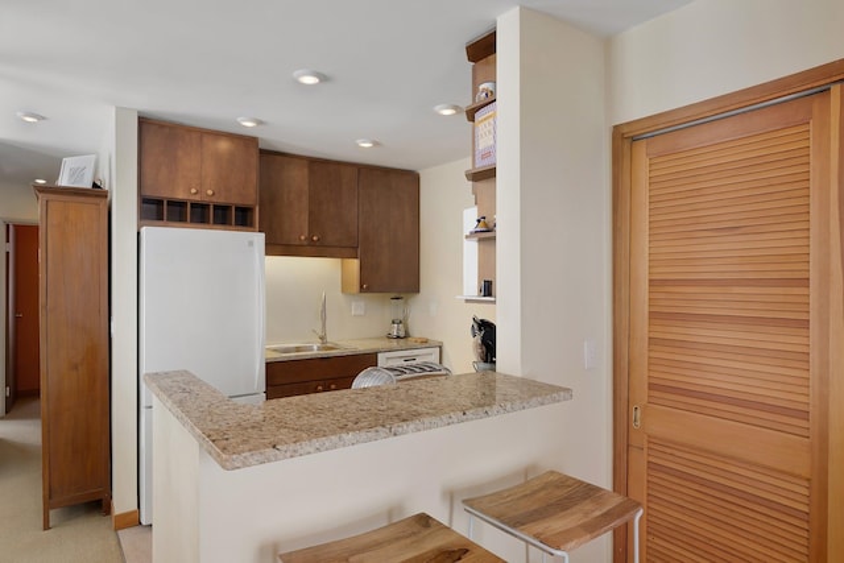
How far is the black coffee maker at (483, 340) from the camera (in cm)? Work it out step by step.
Edge pixels: (483, 318), (483, 370)
True size ≈ 21.0 cm
Size in the image = 370 − 318 = 52 px
Focal length ≈ 520 px
Distance = focal length × true size ÷ size in the image = 520 × 21.0 ÷ 52 = 210.0 cm
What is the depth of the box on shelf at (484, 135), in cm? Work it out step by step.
Edge pixels: (485, 106), (484, 167)
True size ≈ 24.6 cm
Size in the image = √((485 − 484)² + (167 − 106)²) = 61 px
Distance = focal length × true size ÷ size in the image = 520 × 24.6 ÷ 61 = 209.7 cm
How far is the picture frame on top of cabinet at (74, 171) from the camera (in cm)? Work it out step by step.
Edge pixels: (59, 171), (94, 171)
True size ≈ 22.2 cm
Size in the image = 94 − 59 = 35 px
Distance = focal length × true size ÷ size in the image = 520 × 22.2 ÷ 35 = 329.8 cm
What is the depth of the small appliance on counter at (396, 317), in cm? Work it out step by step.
Edge pixels: (397, 296), (397, 338)
True size ≈ 40.1 cm
Size in the image = 338 − 296 = 42 px
Distance = focal length × true size ÷ size in the image = 520 × 40.1 ÷ 42 = 496.5 cm
